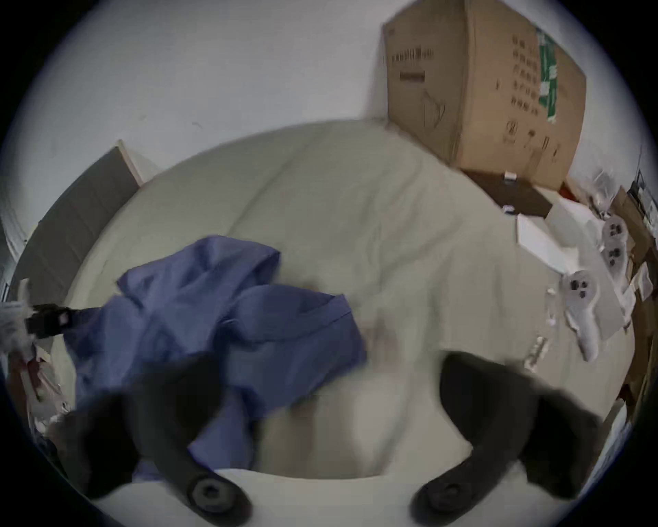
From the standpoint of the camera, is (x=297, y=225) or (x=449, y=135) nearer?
(x=297, y=225)

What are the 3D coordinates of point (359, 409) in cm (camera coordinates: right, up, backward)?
(2.4, -11.3, -12.3)

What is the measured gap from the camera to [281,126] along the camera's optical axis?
2.471 feet

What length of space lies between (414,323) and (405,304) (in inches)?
0.81

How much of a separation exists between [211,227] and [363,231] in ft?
0.837

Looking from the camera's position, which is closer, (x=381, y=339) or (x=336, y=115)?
(x=381, y=339)

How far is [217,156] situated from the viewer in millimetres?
634

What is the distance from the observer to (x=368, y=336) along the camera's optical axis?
0.161m

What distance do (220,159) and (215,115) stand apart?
36.6cm

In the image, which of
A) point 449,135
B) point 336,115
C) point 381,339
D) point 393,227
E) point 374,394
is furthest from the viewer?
point 336,115

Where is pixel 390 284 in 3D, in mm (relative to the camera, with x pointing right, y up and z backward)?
(63, -21, -191)

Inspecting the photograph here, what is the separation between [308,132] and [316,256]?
61.1cm

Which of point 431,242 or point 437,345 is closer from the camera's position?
point 437,345

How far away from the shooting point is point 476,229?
0.228 m

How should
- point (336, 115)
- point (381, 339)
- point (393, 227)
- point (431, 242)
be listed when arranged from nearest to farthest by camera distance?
point (381, 339) → point (431, 242) → point (393, 227) → point (336, 115)

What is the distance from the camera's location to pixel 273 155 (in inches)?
19.06

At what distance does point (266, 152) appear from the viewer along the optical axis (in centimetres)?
51.9

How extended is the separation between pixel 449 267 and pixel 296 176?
32.3 cm

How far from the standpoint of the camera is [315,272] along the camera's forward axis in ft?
0.694

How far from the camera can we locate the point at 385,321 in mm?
168

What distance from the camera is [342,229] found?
0.823 feet

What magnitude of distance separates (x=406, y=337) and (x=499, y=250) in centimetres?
18.9

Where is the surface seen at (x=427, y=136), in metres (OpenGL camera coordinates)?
(0.275, 0.354, -0.422)
